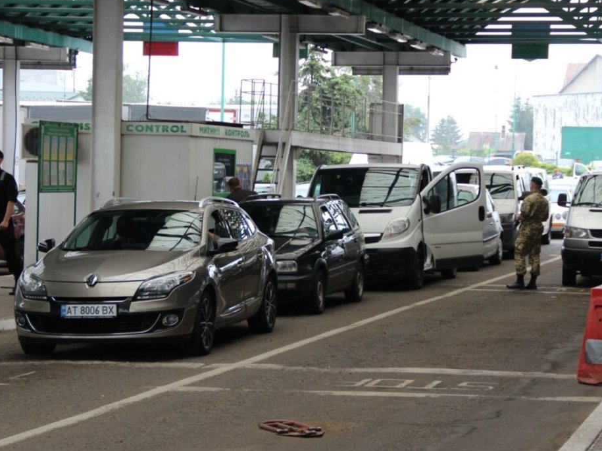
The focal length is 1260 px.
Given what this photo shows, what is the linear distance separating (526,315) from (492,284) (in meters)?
5.13

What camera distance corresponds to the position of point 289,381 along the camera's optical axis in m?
11.1

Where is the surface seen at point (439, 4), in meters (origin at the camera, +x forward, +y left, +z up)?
(35.58, -3.92, 6.26)

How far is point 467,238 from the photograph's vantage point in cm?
2323

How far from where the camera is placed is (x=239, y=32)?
3426 cm

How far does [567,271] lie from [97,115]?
863 centimetres

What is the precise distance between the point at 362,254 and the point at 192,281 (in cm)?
703

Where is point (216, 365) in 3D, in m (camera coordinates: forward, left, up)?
(12.07, 0.80, -1.34)

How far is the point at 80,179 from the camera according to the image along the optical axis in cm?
2146

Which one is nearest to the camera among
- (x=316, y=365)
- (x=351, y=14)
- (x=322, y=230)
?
(x=316, y=365)

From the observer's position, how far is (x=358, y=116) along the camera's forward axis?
40.0 m

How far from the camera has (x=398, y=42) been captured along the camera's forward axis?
42703 mm

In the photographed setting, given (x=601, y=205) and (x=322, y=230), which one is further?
(x=601, y=205)

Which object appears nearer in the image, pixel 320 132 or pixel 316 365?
pixel 316 365

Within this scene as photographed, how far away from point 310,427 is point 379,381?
245cm

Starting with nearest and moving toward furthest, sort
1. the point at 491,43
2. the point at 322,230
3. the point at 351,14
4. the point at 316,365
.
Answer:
the point at 316,365 < the point at 322,230 < the point at 351,14 < the point at 491,43

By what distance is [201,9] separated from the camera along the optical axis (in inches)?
1333

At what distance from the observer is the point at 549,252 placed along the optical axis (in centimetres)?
3244

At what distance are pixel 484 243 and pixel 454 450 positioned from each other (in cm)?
1843

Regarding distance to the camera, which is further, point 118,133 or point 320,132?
point 320,132

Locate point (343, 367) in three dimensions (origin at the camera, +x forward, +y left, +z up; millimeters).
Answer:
(12052, -403, -1357)

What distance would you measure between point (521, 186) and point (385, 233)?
1375cm

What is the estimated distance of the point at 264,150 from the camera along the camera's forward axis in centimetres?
3302
